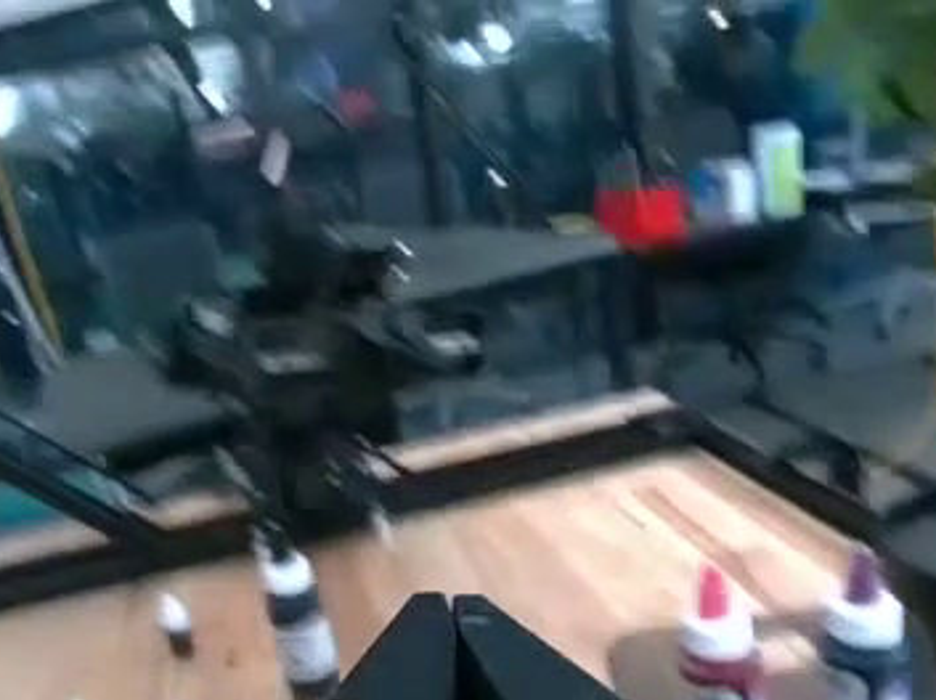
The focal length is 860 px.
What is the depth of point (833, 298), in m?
3.681
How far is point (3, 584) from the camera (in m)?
0.779
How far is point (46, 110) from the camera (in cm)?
348.6
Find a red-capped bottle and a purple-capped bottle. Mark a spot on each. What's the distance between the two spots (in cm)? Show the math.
Red-capped bottle: pixel (717, 637), depth ≈ 37.0 cm
Purple-capped bottle: pixel (865, 648), depth ≈ 35.8 cm
Offset across the image ≈ 5.8 cm
Depth offset = 37.0 - 35.8 = 1.2 cm
Distance = sqrt(offset across the image^2 + depth offset^2) = sqrt(5.8^2 + 1.2^2) = 5.9 cm
